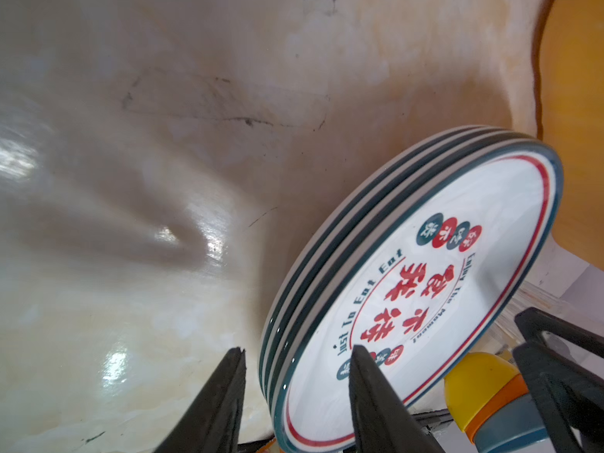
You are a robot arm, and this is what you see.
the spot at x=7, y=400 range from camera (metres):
0.096
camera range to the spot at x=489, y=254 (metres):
0.187
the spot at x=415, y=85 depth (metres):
0.117
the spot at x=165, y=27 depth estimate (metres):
0.066
